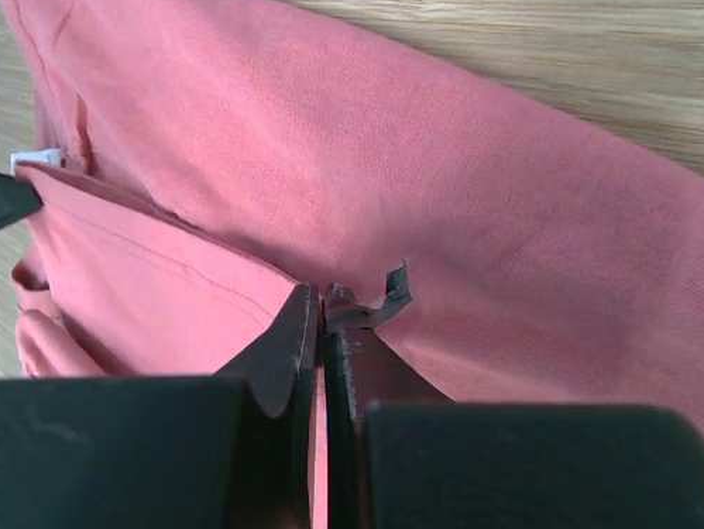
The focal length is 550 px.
Question: The surface at 364,213 and the surface at 24,284: how much farther off is the second one?
Answer: 16.2 cm.

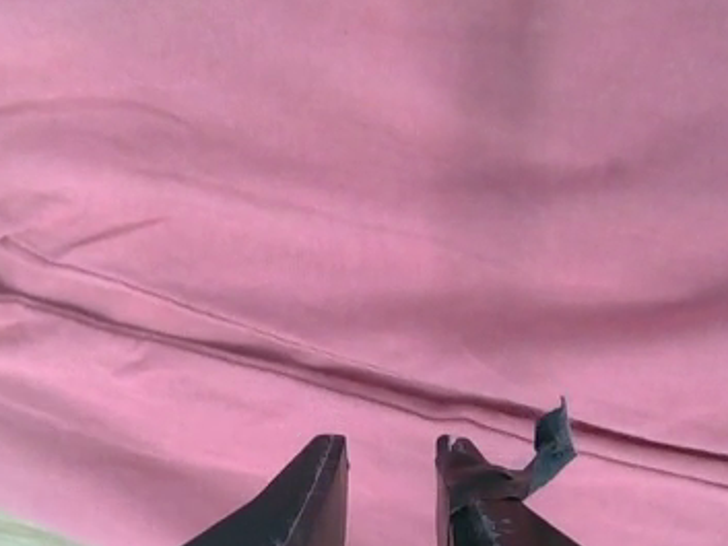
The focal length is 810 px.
Question: The surface at 487,157 and the surface at 234,367: how much farther off is the second one?
Answer: 5.0 cm.

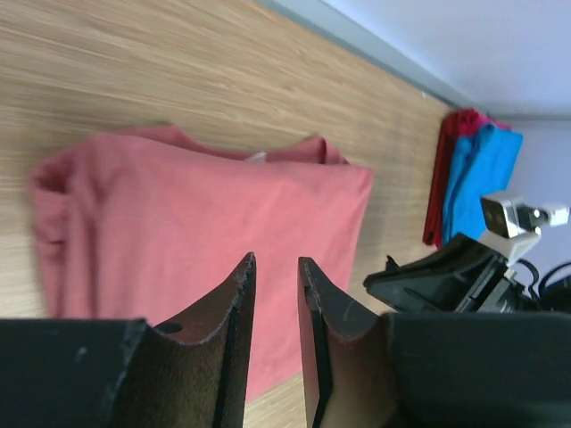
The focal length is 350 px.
Question: The surface at 94,353 and the surface at 481,72: how much farther off is the second one?
Answer: 45.1 cm.

